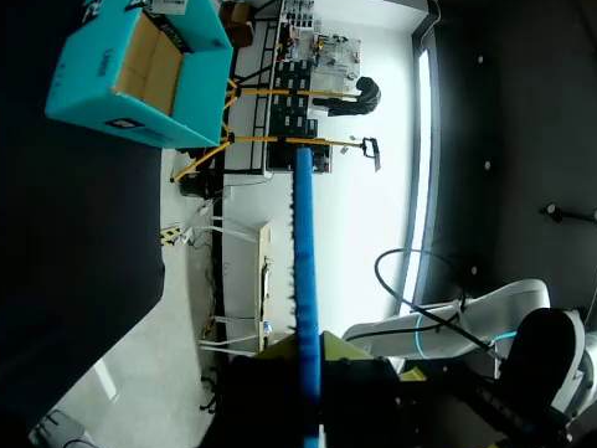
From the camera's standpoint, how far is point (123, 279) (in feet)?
1.482

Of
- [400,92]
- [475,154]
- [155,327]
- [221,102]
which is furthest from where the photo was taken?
[400,92]

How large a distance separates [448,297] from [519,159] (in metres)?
1.975

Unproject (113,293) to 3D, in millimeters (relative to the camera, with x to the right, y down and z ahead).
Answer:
(-370, 131, 411)

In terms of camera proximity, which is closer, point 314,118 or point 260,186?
point 314,118

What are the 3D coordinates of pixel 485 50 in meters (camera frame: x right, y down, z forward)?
(2.426, -2.380, 2.204)

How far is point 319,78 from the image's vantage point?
112.96 inches

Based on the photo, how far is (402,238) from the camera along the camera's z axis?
3139mm

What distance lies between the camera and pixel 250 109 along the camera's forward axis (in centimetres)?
289.1

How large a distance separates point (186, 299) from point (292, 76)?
2.532 metres

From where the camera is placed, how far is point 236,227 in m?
3.119

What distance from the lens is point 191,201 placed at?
250.1 cm

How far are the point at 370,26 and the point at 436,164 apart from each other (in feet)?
7.161

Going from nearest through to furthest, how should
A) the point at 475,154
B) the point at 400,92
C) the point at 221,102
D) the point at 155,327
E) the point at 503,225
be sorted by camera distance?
the point at 221,102, the point at 155,327, the point at 503,225, the point at 475,154, the point at 400,92

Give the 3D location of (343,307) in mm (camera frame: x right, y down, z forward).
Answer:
(577, 1076, 3240)

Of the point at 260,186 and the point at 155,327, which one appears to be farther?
the point at 260,186

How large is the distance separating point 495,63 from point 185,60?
3.546 metres

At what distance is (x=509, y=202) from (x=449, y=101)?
143.1cm

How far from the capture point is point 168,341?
6.267ft

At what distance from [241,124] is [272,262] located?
67.29 inches

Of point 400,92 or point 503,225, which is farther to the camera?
point 400,92

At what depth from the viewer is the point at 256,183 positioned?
9.984 feet

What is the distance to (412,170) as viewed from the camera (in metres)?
3.043
